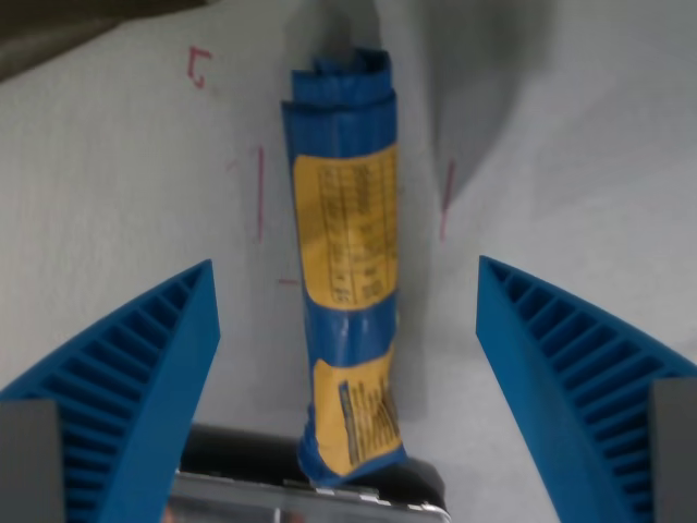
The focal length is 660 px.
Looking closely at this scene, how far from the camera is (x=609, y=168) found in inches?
8.98

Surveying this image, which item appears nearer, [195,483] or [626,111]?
[626,111]

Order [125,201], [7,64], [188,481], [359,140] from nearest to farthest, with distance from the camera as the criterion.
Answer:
[359,140]
[7,64]
[125,201]
[188,481]

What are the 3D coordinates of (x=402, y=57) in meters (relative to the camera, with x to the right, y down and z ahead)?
(0.016, -0.068, 0.212)

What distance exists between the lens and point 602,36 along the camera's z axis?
0.690 ft

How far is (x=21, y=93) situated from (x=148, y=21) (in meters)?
0.049

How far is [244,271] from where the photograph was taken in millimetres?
243

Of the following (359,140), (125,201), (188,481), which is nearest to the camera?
(359,140)

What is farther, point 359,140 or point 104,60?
point 104,60

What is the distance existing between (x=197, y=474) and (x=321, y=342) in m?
0.087

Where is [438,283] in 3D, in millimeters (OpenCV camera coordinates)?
(32, 6, 246)

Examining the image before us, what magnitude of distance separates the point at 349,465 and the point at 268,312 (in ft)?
0.210

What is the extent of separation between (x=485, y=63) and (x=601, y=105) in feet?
0.137

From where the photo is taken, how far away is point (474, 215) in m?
0.235

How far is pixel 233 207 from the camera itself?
0.233m

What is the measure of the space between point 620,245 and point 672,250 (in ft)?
0.063

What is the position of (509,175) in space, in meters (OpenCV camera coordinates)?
(0.054, -0.032, 0.229)

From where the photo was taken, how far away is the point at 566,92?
21.7 cm

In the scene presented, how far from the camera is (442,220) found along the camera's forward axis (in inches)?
9.27

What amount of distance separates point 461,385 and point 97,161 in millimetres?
159

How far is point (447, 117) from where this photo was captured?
22.0cm

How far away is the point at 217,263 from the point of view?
0.242 m

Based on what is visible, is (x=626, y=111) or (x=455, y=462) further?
(x=455, y=462)
